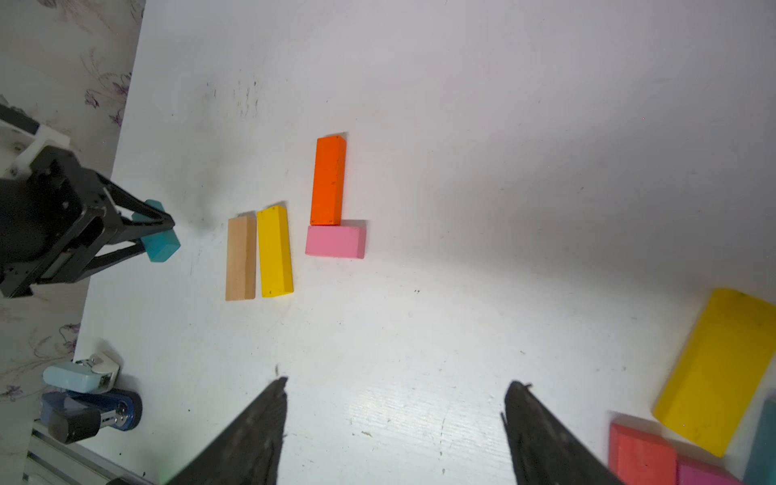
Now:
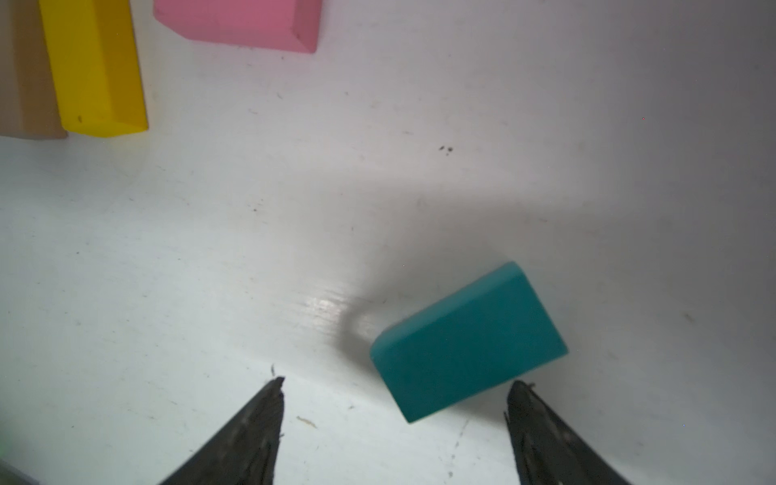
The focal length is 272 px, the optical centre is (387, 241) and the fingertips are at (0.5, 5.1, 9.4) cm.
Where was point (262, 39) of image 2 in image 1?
[344, 255]
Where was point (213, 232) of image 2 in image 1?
[320, 336]
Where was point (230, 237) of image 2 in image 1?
[328, 337]
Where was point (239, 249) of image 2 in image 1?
[332, 343]
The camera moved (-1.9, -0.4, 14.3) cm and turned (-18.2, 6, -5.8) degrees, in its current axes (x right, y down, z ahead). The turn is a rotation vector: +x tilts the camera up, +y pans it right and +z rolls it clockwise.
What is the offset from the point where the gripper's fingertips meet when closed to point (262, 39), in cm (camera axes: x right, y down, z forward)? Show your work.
Same point in image 1: (344, 255)
Lens distortion: small, but non-square pixels can throw off triangulation
Depth by eye: about 9.4 cm
Right of the camera: about -4.4 cm
Down from the camera: about -6.5 cm
From the fingertips = (right, down, depth) - fingertips = (-4.4, -6.5, 9.4) - (0.5, 5.1, 9.4) = (-4.9, -11.6, 0.0) cm
Between the fingers? no
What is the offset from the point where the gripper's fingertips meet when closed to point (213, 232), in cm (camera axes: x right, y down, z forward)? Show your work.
Same point in image 1: (320, 336)
Lens distortion: small
With the camera's turn undone = (320, 336) rotated by (18.2, -6, 5.8) degrees = (288, 239)
Shift in x = 288 - 213 = 75 px
Pixels from centre = 288 - 387 = -99 px
Depth = (focal length * move right - pixels from centre * move ahead) / shift = (272 * (-1.9) - (-99) * 14.3) / 75 = (-516.8 - (-1415.7)) / 75 = 898.9 / 75 = 12.0 cm
Right of the camera = (x - centre x) * depth / focal length = (213 - 387) * 12.0 / 272 = -7.7 cm
Down from the camera = (y - centre y) * depth / focal length = (232 - 241) * 12.0 / 272 = -0.4 cm
From the fingertips = (right, down, depth) - fingertips = (-7.7, -0.4, 12.0) - (0.5, 5.1, 9.4) = (-8.2, -5.5, 2.6) cm
Between the fingers? no
